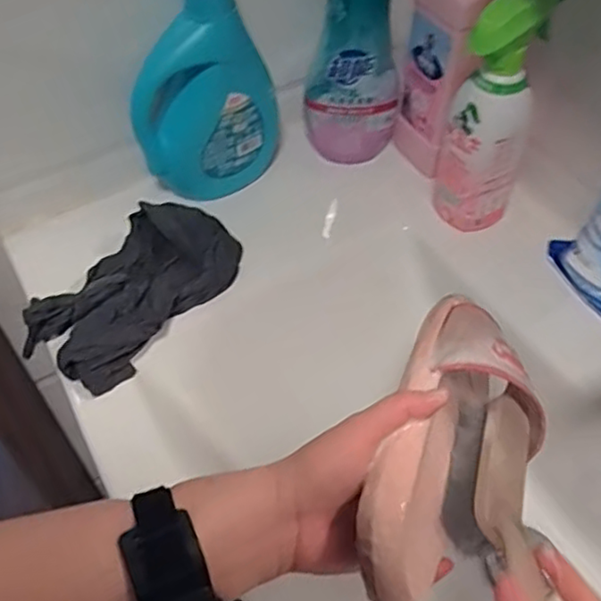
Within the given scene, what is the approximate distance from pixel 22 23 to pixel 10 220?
250mm

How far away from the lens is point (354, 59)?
64.2cm

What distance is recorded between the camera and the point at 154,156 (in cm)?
64.4

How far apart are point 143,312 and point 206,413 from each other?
18.5 centimetres

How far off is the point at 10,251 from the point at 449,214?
45.2 cm

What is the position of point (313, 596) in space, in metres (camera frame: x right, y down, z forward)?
(0.009, 0.212, 0.471)

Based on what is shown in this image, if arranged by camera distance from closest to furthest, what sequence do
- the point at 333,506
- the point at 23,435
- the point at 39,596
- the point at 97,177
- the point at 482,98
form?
1. the point at 39,596
2. the point at 333,506
3. the point at 482,98
4. the point at 97,177
5. the point at 23,435

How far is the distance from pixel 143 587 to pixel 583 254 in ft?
1.531

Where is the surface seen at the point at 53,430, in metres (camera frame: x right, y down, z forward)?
(-0.335, 0.176, 0.887)

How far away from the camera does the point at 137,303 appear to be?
577mm

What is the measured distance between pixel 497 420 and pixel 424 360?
0.061 m

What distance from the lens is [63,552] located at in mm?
313

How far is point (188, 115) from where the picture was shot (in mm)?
626

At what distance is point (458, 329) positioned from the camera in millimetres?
445

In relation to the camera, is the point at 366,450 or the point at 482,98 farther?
the point at 482,98

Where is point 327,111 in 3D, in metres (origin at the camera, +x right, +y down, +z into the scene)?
(0.028, -0.201, 0.686)

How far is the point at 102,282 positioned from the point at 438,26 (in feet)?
1.293

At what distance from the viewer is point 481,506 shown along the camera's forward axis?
385 mm

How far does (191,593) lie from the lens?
324 millimetres

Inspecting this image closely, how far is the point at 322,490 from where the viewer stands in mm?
355

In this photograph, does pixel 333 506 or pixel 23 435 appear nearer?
pixel 333 506

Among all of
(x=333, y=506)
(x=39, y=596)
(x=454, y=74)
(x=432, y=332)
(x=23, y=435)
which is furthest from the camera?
(x=23, y=435)
